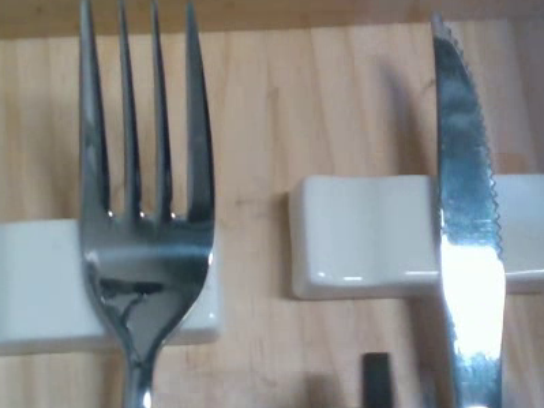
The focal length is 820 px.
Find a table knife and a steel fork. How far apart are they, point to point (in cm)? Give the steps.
Table knife: at (469, 247), depth ≈ 22.2 cm
Steel fork: at (142, 236), depth ≈ 20.4 cm
Offset across the image ≈ 8.4 cm
Depth offset = 22.2 − 20.4 = 1.8 cm
Distance = √(offset across the image² + depth offset²) = √(8.4² + 1.8²) = 8.6 cm
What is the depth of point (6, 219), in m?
0.222
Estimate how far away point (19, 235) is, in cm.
20.4
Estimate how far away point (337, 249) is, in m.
0.217
